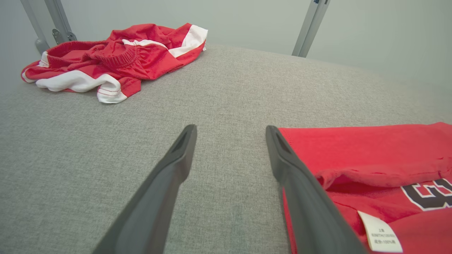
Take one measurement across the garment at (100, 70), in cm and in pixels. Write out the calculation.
Actual span ≈ 26.5 cm
Edges: (37, 86), (204, 44)
Apparent span = sqrt((204 - 37)^2 + (86 - 44)^2) = 172 px
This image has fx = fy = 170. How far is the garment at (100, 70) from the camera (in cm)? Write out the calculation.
Distance from the camera = focal length * actual span / apparent span = 170 * 26.5 / 172 = 26.2 cm
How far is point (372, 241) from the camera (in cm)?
12.9
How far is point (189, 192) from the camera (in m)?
0.161
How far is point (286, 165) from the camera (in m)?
0.076
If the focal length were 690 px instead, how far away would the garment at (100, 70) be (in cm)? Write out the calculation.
Distance from the camera = focal length * actual span / apparent span = 690 * 26.5 / 172 = 106.3 cm
